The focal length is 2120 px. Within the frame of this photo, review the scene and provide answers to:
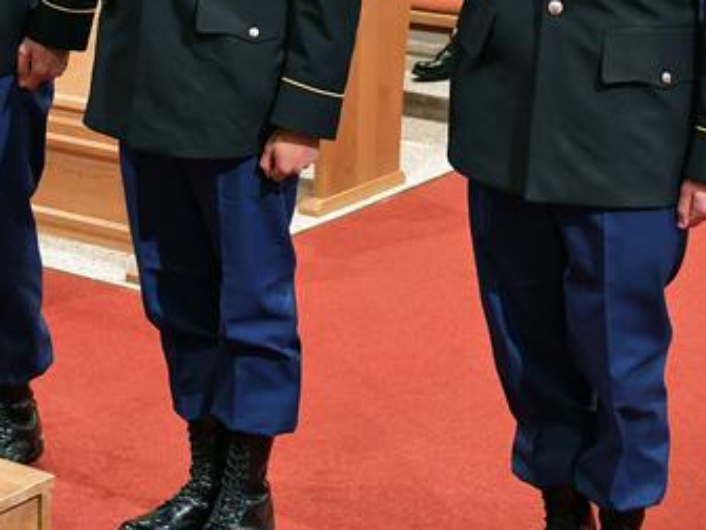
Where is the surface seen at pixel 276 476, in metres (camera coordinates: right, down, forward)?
(-0.14, 0.38, 3.81)

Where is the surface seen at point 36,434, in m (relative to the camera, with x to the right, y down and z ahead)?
(-0.57, 0.31, 3.80)

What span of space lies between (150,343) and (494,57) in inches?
67.9

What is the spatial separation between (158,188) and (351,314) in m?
1.51

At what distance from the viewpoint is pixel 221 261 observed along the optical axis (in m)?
3.26

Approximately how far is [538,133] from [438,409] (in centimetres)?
134

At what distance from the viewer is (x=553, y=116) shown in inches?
115

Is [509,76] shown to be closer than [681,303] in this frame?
Yes

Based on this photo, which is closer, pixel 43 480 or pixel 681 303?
pixel 43 480

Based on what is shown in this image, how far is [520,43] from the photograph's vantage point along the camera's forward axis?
2.95m

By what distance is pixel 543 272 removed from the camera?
10.0ft

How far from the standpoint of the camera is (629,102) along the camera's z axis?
2908mm

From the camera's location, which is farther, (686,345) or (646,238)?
(686,345)

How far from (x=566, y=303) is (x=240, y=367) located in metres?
0.56

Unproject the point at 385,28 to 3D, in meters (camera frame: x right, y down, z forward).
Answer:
(0.09, -0.64, 5.73)

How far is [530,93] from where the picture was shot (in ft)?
9.64

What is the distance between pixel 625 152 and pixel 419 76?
4092mm

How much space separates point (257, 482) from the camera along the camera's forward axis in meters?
3.40

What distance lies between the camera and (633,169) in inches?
115

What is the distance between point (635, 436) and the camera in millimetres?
3020

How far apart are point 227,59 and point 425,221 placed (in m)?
2.38
